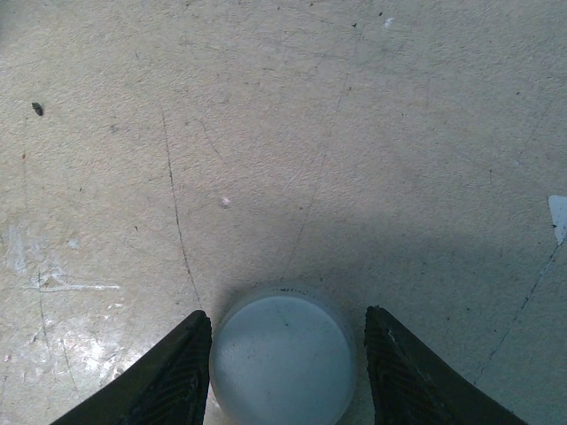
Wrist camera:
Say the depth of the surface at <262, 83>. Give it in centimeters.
10.8 centimeters.

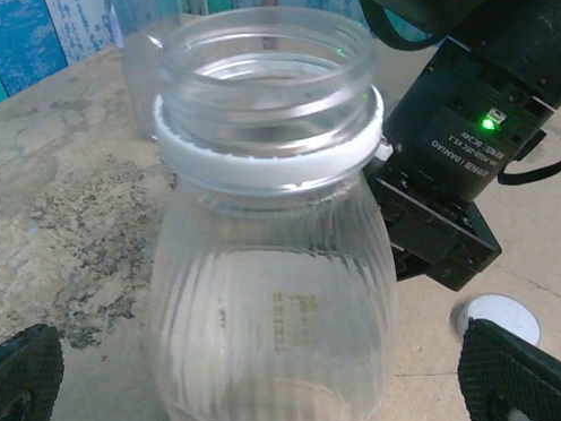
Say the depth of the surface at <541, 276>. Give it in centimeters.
28.8 centimeters.

